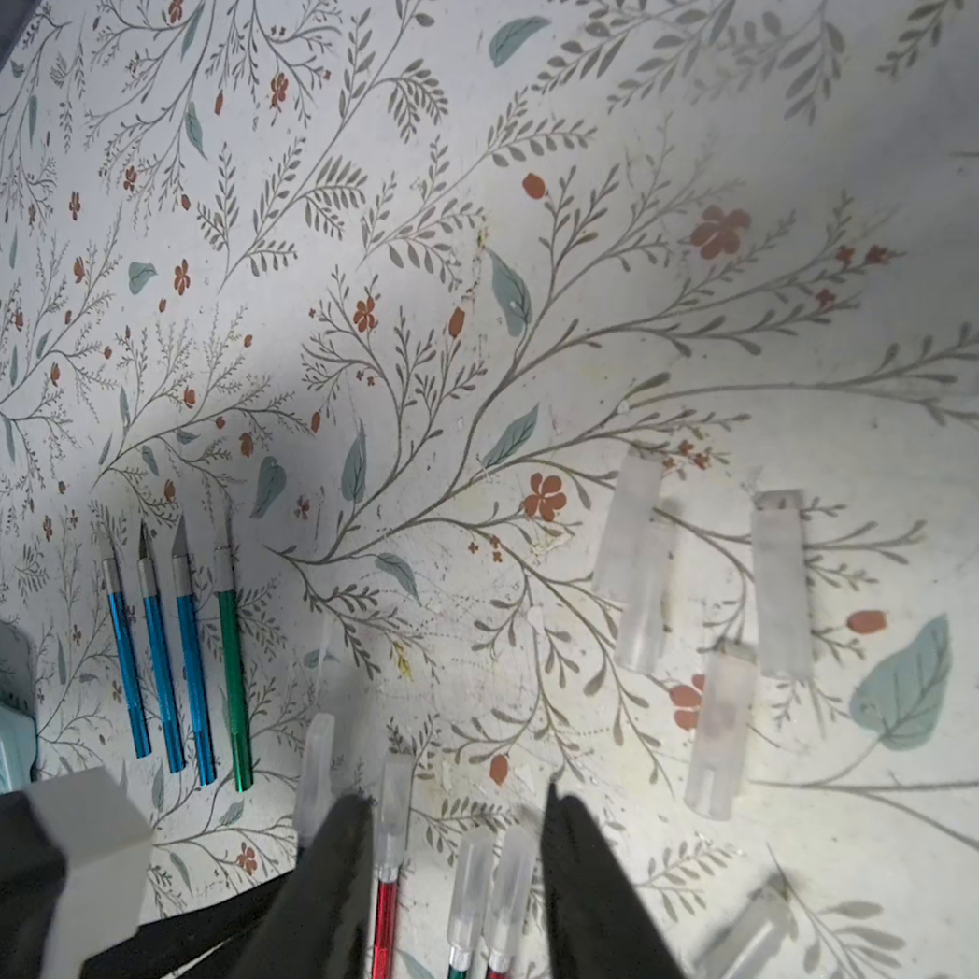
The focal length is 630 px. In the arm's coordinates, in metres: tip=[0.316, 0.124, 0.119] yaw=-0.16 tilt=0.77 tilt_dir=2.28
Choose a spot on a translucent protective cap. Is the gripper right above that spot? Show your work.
Translucent protective cap: at (507, 906)
Spot straight below the gripper: (694, 661)
Offset right in the picture ≈ -0.066 m
Offset up in the picture ≈ -0.093 m
Picture right, in the arm's axes = (cos(yaw), sin(yaw)) = (cos(-0.16), sin(-0.16)) = (0.987, -0.159)
Picture up, in the arm's axes = (-sin(yaw), cos(yaw)) = (0.159, 0.987)
Move = offset right * picture right + offset up * picture up = -0.066 * (0.987, -0.159) + (-0.093) * (0.159, 0.987) = (-0.080, -0.081) m
Target = tip + move = (0.316, 0.124) + (-0.080, -0.081) = (0.236, 0.043) m
Length of the move = sqrt((-0.080)^2 + (-0.081)^2) = 0.114 m
Lined up (within 0.02 m)? 0.114 >= 0.02, so no
